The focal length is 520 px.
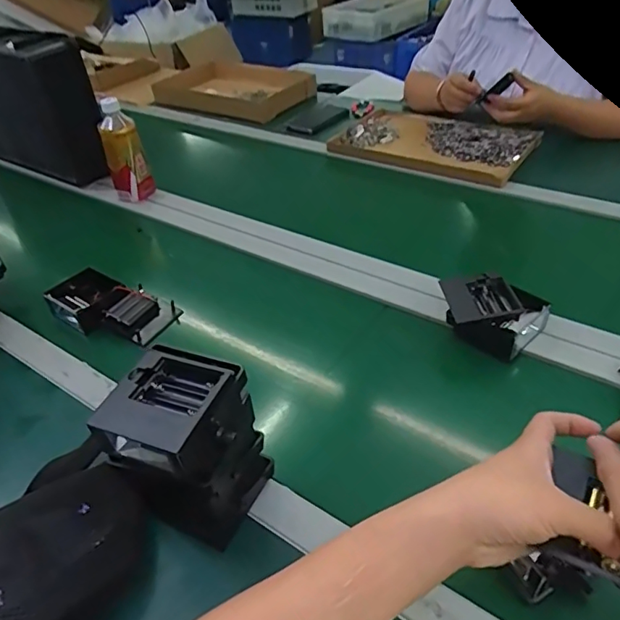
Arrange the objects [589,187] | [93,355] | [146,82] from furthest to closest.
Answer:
[146,82] > [589,187] > [93,355]

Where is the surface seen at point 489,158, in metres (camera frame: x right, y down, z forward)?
(0.366, -0.309, 1.054)

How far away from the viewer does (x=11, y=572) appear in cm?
40.7

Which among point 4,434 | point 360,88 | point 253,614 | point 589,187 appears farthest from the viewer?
point 360,88

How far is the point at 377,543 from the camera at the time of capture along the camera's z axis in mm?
344

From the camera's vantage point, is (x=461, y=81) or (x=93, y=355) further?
(x=461, y=81)

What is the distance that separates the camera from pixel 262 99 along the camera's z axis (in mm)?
1443

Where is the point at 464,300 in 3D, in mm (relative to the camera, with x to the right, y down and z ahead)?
(193, -12, 647)

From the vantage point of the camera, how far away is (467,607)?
0.41m

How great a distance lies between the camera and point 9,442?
612 mm

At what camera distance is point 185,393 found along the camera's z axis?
1.399ft

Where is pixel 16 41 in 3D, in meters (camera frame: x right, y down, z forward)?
(-0.627, -0.573, 1.106)

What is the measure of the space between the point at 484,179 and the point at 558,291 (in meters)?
0.40

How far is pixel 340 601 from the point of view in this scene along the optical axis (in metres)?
0.34

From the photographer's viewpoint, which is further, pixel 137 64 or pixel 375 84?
pixel 375 84

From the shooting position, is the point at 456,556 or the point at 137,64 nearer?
the point at 456,556

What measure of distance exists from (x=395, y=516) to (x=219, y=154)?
3.618 feet

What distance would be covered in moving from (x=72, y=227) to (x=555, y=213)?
1.07 metres

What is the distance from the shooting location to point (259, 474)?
0.49 m

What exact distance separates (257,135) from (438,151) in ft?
1.48

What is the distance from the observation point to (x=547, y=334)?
2.115 feet

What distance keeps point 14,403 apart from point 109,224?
52.0 centimetres

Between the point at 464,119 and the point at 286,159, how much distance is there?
420mm
